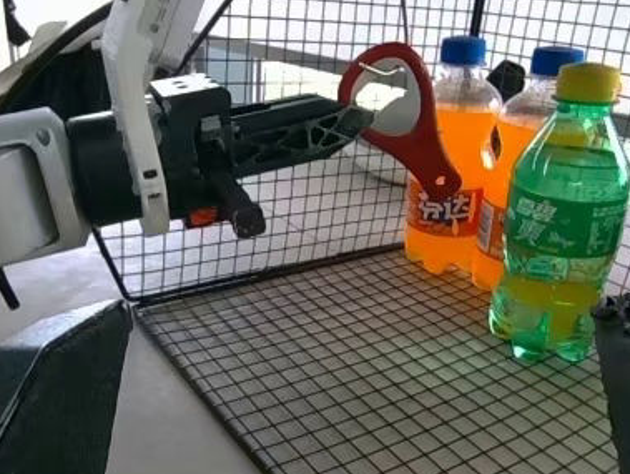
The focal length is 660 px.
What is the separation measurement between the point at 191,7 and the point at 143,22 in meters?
0.024

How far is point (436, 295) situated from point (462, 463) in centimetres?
15.6

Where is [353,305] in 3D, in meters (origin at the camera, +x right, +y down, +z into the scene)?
(0.024, 0.043, 0.410)

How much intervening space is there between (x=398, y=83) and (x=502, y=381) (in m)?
0.162

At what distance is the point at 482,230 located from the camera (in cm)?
40.3

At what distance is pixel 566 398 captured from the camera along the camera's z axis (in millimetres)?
334

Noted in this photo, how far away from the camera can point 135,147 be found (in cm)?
24.6

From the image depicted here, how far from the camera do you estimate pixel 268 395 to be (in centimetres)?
31.9

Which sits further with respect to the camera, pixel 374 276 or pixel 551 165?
pixel 374 276

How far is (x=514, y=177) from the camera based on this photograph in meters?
0.337

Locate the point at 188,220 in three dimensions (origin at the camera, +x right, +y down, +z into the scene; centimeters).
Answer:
(-5.6, -0.7, 29.0)

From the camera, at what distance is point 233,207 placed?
262 mm

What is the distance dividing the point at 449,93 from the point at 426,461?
0.240m

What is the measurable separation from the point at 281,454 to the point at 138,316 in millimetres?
138

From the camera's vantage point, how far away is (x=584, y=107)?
32.3 centimetres

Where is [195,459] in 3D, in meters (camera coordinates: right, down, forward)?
(-0.051, 0.096, 0.277)

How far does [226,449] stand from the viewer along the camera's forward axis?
0.932ft

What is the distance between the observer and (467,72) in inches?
16.79

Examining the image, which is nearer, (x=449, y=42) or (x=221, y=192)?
(x=221, y=192)

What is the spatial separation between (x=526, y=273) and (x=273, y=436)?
5.88 inches

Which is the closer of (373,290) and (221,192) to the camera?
(221,192)
